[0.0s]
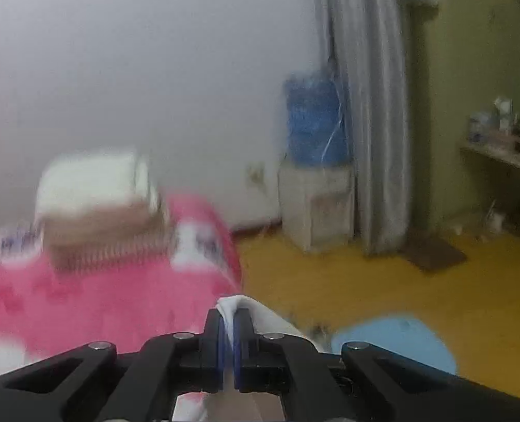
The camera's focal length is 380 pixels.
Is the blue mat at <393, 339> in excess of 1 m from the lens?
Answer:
no
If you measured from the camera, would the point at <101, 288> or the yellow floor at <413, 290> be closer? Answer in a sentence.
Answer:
Of the point at <101, 288> and the yellow floor at <413, 290>, the camera is closer to the point at <101, 288>.
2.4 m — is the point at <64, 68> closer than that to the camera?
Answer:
yes
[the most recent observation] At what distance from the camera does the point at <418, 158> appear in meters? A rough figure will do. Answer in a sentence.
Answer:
Measured from the camera, the point at <418, 158> is 1.5 m away.
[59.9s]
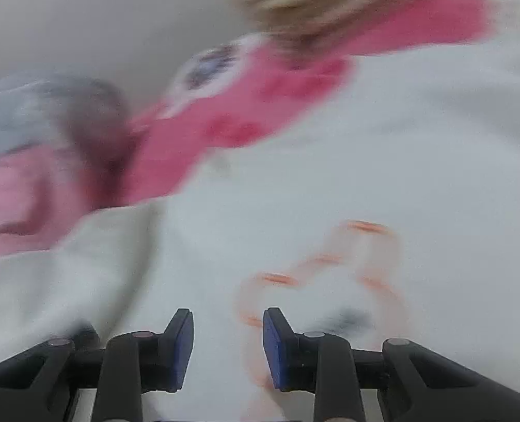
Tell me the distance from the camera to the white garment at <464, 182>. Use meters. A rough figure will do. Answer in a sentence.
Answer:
The image puts the white garment at <464, 182> at a depth of 0.2 m.
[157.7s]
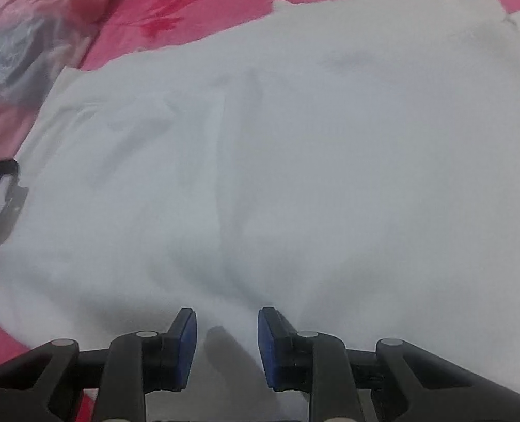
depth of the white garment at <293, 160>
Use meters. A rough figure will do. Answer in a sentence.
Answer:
The z-distance from the camera to the white garment at <293, 160> is 0.2 m.
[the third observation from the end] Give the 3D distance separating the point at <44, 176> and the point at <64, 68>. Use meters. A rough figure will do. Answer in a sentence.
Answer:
The real-world distance between the point at <44, 176> and the point at <64, 68> is approximately 0.9 m.
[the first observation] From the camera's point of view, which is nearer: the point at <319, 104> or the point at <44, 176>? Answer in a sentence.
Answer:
Of the point at <319, 104> and the point at <44, 176>, the one in front from the camera's view is the point at <44, 176>.
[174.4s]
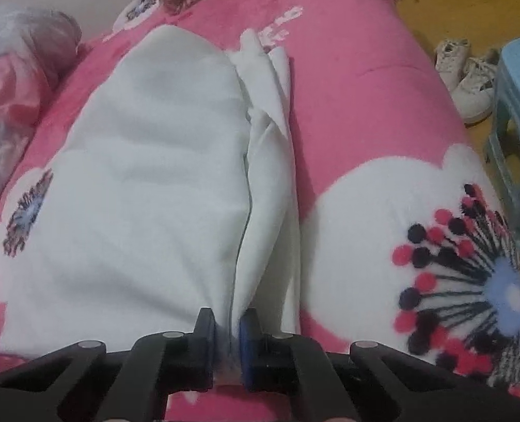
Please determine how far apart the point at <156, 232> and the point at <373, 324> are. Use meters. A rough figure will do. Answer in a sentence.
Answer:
The real-world distance between the point at <156, 232> and the point at <373, 324> is approximately 0.1 m.
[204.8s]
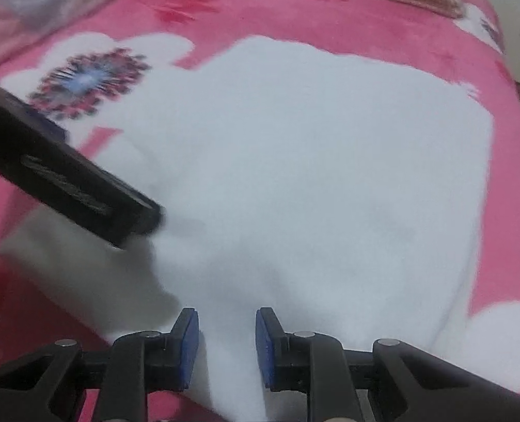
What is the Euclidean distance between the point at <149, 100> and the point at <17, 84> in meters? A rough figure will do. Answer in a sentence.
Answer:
From the point at <149, 100> to the point at <17, 84> it is 0.2 m.
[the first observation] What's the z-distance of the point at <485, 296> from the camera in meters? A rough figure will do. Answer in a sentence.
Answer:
The point at <485, 296> is at a depth of 1.2 m.
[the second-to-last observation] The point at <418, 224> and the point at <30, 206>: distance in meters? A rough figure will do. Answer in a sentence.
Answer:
The point at <30, 206> lies at a distance from the point at <418, 224> of about 0.5 m.
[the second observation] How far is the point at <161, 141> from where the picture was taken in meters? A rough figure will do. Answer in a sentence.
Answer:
In camera coordinates, the point at <161, 141> has a depth of 0.5 m.
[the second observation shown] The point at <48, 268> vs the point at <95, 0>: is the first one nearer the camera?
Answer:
yes
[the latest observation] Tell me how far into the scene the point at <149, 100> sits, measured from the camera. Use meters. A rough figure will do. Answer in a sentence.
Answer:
The camera is separated from the point at <149, 100> by 0.3 m.
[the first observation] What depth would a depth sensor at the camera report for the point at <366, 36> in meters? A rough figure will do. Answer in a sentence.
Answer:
As far as I can tell, the point at <366, 36> is 1.3 m from the camera.
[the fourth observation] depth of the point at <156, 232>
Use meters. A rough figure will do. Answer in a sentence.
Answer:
The depth of the point at <156, 232> is 0.2 m.
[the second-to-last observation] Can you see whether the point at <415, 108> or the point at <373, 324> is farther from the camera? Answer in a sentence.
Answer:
Given the point at <415, 108> and the point at <373, 324>, the farther one from the lens is the point at <415, 108>.
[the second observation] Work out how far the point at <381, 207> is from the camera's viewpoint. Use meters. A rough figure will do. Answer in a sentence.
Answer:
The image puts the point at <381, 207> at a depth of 0.2 m.
